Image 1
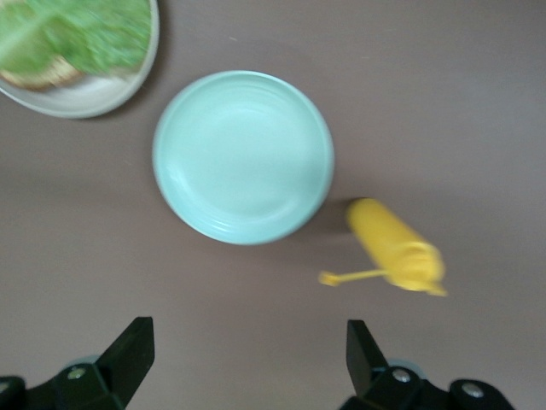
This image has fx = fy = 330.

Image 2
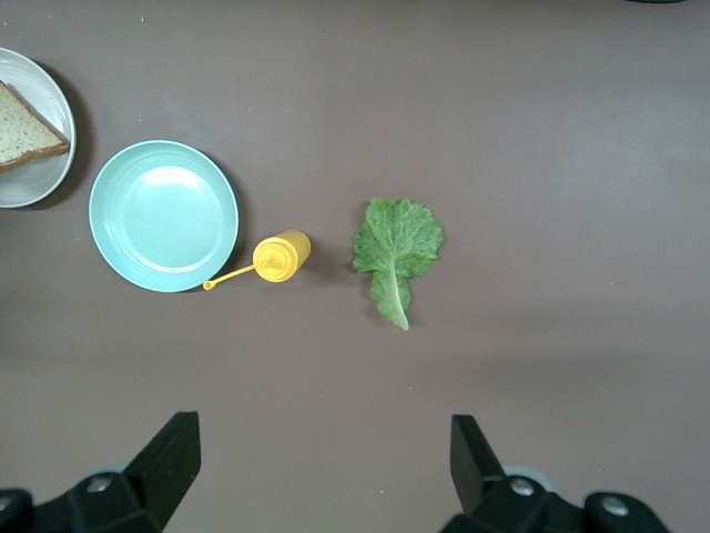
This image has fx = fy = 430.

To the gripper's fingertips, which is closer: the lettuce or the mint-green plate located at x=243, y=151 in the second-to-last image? The mint-green plate
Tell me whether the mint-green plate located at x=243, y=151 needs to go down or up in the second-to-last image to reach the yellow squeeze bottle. Down
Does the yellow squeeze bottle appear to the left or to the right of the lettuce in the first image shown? Right
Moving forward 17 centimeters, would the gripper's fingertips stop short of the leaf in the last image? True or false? True
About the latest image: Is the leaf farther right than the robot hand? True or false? True
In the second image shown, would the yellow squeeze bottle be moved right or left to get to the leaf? Right
